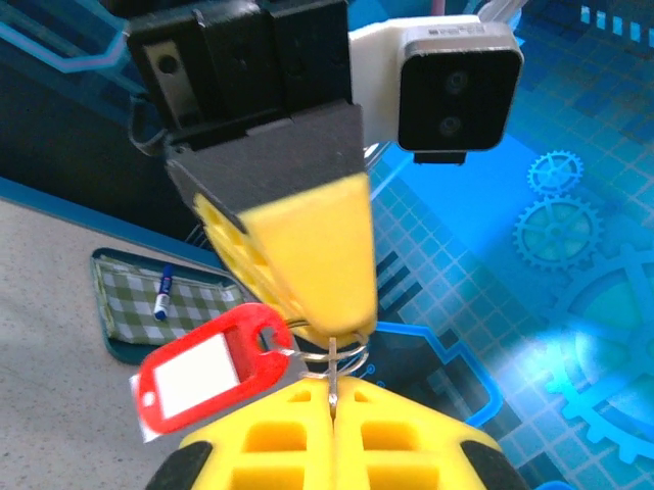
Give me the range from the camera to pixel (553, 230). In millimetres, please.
624 millimetres
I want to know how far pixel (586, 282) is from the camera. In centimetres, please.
57.4 centimetres
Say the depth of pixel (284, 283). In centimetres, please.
9.9 centimetres
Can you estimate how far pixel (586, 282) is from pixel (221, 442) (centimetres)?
64.3 centimetres
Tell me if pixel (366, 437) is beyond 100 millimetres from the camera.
no
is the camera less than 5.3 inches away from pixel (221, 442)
yes
